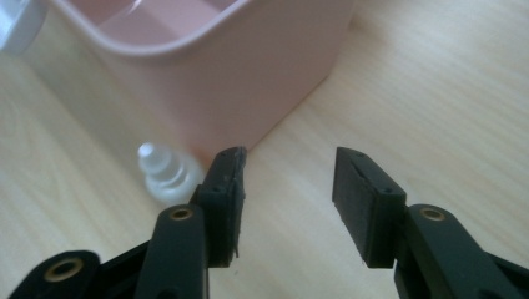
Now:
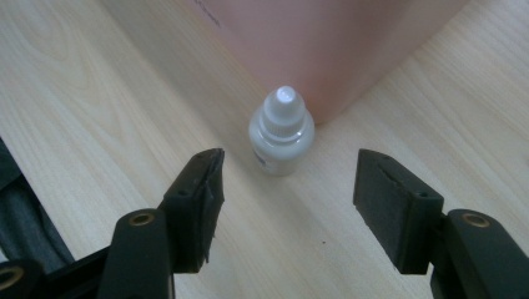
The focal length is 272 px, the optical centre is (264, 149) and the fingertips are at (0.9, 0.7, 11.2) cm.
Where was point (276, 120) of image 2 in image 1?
[150, 169]
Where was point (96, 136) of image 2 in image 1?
[35, 198]
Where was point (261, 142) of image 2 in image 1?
[153, 189]
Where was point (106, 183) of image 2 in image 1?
[41, 240]
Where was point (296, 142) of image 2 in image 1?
[181, 184]
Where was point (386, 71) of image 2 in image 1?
[280, 117]
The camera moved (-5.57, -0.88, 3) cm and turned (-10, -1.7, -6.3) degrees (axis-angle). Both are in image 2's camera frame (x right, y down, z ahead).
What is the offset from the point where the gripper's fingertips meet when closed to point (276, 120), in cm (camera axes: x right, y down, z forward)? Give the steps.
Same point in image 1: (150, 169)
Lens distortion: small
With the camera's turn undone = (150, 169) rotated by (10, 1.7, 6.3) degrees = (160, 109)
Parallax in x = 160 - 276 = -116 px
Pixels from centre = 160 - 264 = -104 px
Depth = (focal length * move right - pixels from centre * move ahead) / parallax = (272 * (-5.57) - (-104) * 3) / (-116) = (-1515.04 - (-312)) / (-116) = -1203.04 / (-116) = 10.4 cm
Right of the camera = (x - centre x) * depth / focal length = (276 - 264) * 10.4 / 272 = 0.5 cm
Down from the camera = (y - centre y) * depth / focal length = (120 - 149) * 10.4 / 272 = -1.1 cm
Offset = (right, down, depth) - fingertips = (0.5, -1.1, 10.4) - (0.9, 0.7, 11.2) = (-0.4, -1.8, -0.8) cm
Is that point where the fingertips would close? no
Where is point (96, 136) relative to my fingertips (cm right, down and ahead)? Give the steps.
Same point in image 1: (35, 198)
Lens distortion: small
With the camera's turn undone = (35, 198) rotated by (10, 1.7, 6.3) degrees = (49, 125)
Parallax in x = 49 - 96 = -47 px
Pixels from centre = 49 - 264 = -215 px
Depth = (focal length * move right - pixels from centre * move ahead) / parallax = (272 * (-5.57) - (-215) * 3) / (-47) = (-1515.04 - (-645)) / (-47) = -870.04 / (-47) = 18.5 cm
Right of the camera = (x - centre x) * depth / focal length = (96 - 264) * 18.5 / 272 = -11.4 cm
Down from the camera = (y - centre y) * depth / focal length = (136 - 149) * 18.5 / 272 = -0.9 cm
Offset = (right, down, depth) - fingertips = (-11.4, -0.9, 18.5) - (0.9, 0.7, 11.2) = (-12.3, -1.6, 7.3) cm
Is that point where the fingertips would close? no
